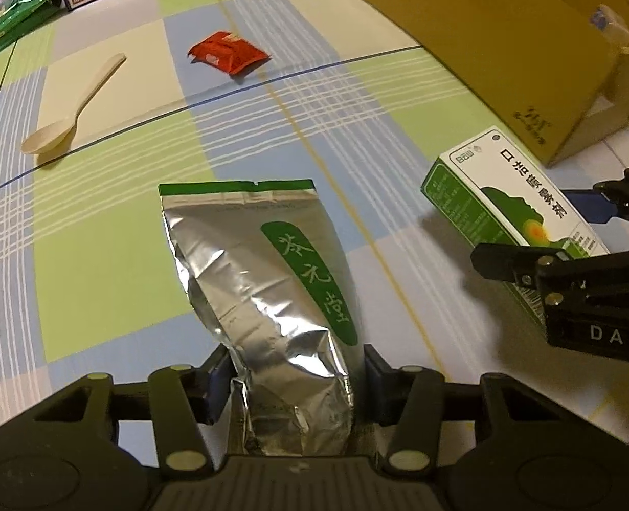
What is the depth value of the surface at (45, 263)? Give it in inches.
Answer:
8.6in.
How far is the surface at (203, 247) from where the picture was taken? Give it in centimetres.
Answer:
13.9cm.
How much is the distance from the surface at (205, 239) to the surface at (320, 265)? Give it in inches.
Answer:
1.8in.
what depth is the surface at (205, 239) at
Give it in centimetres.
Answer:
14.0cm.
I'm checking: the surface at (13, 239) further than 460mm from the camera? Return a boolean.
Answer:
False
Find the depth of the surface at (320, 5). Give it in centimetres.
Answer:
36.9cm.
